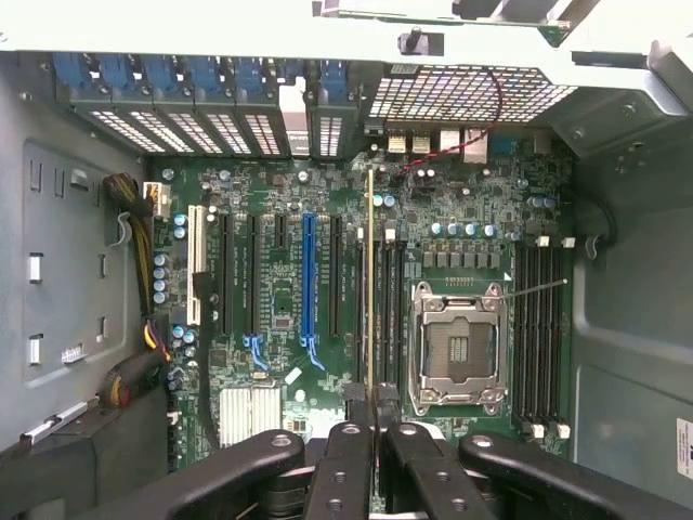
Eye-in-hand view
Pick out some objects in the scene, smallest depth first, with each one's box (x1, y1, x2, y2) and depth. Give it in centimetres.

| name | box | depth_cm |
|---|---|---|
| gray metal computer case | [0, 2, 693, 507] | 22.5 |
| black cable bundle | [103, 173, 153, 315] | 24.7 |
| black cable bundle | [576, 188, 618, 260] | 30.8 |
| green motherboard | [152, 139, 573, 468] | 32.1 |
| silver CPU socket | [408, 282, 507, 415] | 32.5 |

